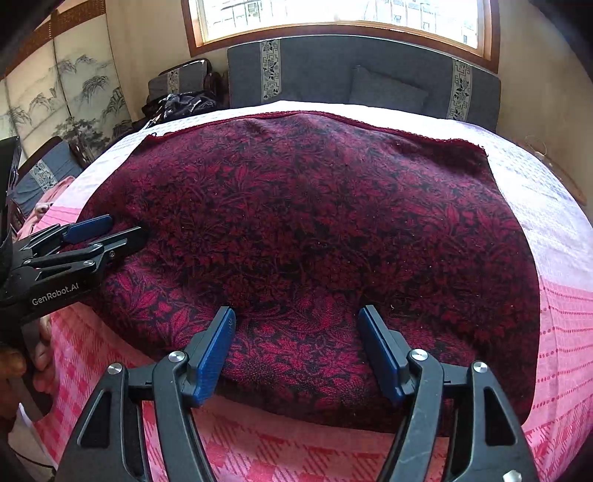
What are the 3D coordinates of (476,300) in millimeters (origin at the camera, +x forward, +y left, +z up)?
(93, -99, -27)

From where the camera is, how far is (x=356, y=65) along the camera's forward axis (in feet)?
2.637

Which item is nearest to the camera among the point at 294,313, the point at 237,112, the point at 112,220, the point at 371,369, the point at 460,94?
the point at 371,369

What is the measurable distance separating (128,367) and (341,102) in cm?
123.8

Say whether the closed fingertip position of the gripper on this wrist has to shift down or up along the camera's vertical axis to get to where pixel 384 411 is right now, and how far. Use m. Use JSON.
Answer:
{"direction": "down", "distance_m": 0.033}

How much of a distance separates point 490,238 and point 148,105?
1727mm

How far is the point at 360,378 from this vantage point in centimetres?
8.3

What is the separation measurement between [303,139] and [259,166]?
42 mm

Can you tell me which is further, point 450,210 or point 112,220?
point 112,220

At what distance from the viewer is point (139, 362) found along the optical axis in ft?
0.325

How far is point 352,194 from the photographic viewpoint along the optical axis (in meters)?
0.133

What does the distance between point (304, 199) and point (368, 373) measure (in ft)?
0.333

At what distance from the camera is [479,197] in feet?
0.409

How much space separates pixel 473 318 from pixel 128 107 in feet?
7.231

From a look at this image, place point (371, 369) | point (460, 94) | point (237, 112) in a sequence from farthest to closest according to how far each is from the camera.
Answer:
1. point (460, 94)
2. point (237, 112)
3. point (371, 369)

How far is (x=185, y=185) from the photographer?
0.158m

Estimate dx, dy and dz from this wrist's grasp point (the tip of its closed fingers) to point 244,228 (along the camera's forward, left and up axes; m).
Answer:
(0.003, 0.031, 0.050)

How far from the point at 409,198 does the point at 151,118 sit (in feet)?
4.304

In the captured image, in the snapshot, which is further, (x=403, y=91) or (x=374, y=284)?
(x=403, y=91)

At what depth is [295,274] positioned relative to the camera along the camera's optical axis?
117mm

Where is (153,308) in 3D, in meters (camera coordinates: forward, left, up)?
(0.112, 0.083, -0.034)

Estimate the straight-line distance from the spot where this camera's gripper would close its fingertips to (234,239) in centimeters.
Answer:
5.7

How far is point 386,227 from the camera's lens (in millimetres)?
121

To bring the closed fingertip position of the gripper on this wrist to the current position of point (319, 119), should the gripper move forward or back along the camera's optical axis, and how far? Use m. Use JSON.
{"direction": "forward", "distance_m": 0.046}

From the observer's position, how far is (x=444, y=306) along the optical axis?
0.098 meters

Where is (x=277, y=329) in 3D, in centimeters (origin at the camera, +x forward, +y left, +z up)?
(10.3, 0.8, -3.7)

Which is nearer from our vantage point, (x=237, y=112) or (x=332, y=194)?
(x=332, y=194)
